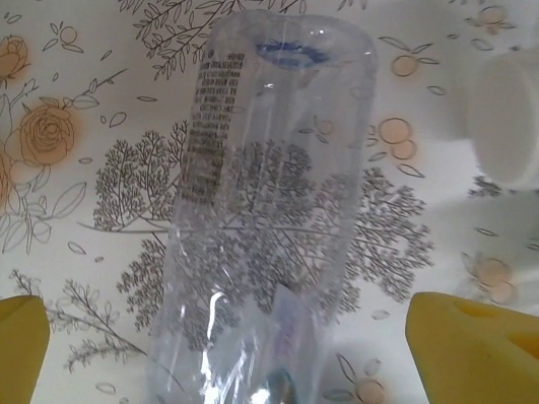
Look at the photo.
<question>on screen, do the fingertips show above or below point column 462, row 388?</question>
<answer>Above.</answer>
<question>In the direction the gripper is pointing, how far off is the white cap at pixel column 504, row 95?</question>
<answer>0.036 meters.</answer>
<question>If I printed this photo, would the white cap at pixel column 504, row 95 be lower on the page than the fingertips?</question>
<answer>No.</answer>
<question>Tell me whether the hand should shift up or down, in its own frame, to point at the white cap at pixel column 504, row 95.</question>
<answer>Up.</answer>
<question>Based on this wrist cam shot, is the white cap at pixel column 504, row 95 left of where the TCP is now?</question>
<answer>No.</answer>
